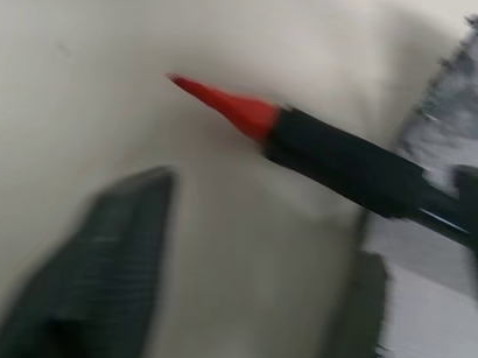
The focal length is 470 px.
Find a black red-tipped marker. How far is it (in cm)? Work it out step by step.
Pixel: (337, 165)
Opposite edges: (308, 178), (333, 126)
Apparent size = √((333 − 308)² + (178 − 126)²) = 58 px
Actual size ≈ 1.5 cm
Distance from the camera = focal length × actual size / apparent size = 470 × 1.5 / 58 = 12.2 cm
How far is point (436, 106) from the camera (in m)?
0.129
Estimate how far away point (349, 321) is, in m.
0.116
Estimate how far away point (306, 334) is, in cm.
11.3
